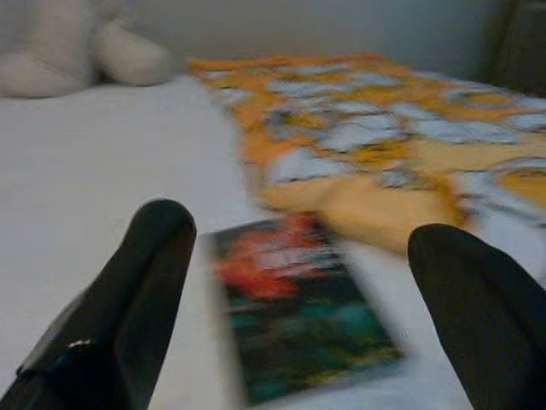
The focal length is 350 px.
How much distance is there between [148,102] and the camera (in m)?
0.876

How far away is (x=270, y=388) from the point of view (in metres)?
0.252

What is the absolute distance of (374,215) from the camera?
1.276 feet

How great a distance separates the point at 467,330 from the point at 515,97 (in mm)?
1035

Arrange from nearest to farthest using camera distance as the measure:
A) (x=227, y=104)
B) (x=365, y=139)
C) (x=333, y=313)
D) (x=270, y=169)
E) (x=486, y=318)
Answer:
(x=486, y=318), (x=333, y=313), (x=270, y=169), (x=365, y=139), (x=227, y=104)

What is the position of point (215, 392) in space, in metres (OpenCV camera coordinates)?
(-0.044, 0.136, 0.256)

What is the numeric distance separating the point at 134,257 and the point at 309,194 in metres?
0.373

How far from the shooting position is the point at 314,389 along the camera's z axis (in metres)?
0.257

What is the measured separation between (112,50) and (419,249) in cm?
108.1

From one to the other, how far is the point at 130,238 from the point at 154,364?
2.8 centimetres

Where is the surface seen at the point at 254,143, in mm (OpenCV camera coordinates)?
(-35, -111, 606)

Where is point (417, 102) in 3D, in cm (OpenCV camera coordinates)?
(35.2, -25.9, 85.6)

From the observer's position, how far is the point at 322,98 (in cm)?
86.7

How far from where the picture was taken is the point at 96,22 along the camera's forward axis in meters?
0.937

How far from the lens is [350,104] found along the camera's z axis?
32.80 inches

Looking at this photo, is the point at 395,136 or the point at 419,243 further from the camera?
the point at 395,136

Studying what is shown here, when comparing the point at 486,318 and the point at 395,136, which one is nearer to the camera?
the point at 486,318

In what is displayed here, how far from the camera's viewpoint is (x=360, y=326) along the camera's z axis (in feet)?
0.970

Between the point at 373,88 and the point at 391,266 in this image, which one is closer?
the point at 391,266

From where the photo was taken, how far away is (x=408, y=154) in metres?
0.583

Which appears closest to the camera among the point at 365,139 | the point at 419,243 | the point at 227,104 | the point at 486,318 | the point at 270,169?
the point at 486,318

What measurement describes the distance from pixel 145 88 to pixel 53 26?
0.262 meters

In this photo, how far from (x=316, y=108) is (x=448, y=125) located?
0.279 metres
